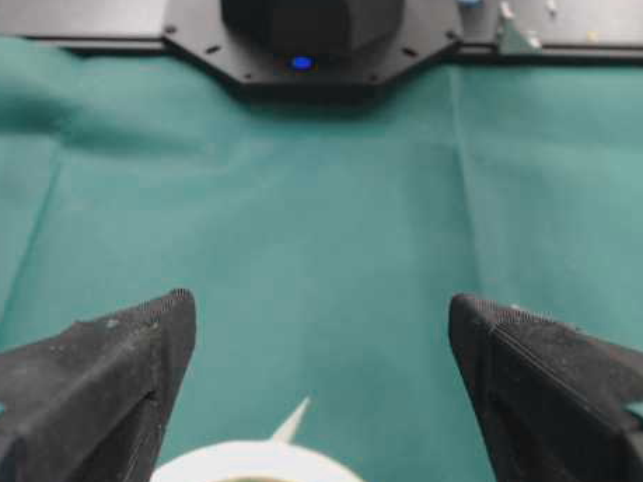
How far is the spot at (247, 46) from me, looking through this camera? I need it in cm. 58.0 cm
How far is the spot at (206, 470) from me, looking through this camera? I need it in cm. 31.3 cm
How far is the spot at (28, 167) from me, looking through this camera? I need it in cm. 52.0 cm
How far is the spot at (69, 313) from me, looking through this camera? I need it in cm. 44.3 cm
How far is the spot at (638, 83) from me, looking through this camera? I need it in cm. 59.5 cm
